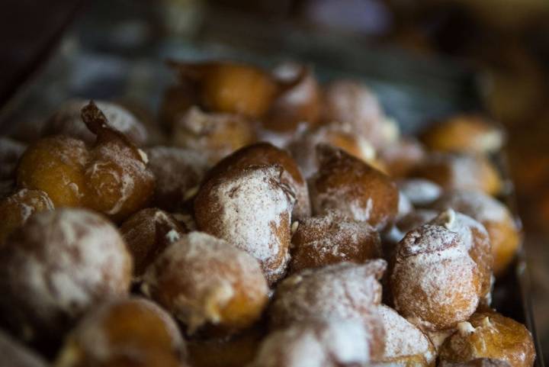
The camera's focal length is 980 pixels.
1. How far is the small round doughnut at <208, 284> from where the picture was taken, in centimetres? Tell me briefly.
Depth: 37.9 cm.
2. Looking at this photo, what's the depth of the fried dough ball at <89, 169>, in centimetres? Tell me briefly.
The camera is 43.7 cm from the fried dough ball at <89, 169>.
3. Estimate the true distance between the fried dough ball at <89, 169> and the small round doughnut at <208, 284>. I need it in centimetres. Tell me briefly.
Estimated: 9.3 cm.
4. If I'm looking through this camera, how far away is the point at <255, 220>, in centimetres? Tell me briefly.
Somewhere near 42.4 cm.
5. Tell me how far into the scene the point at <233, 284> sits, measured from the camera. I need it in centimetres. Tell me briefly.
About 38.2 cm.
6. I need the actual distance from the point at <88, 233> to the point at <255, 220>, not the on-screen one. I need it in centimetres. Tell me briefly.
It's about 8.5 cm.
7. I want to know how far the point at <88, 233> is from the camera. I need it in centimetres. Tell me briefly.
36.6 cm, roughly.
